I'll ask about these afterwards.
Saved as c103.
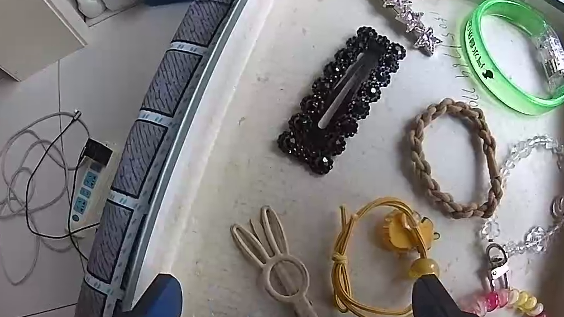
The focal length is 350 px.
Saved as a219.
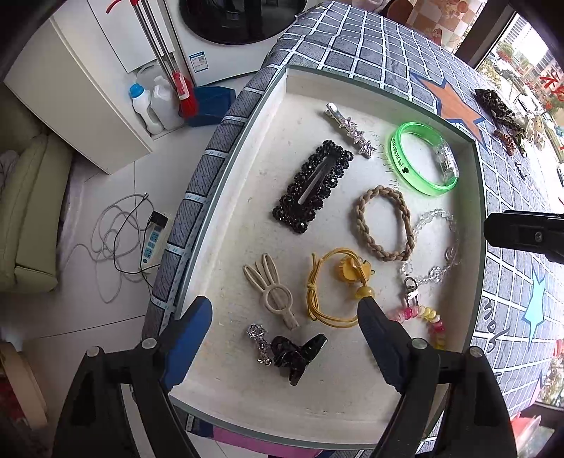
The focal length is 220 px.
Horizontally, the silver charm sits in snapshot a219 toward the right.
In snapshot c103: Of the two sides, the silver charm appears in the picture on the right.
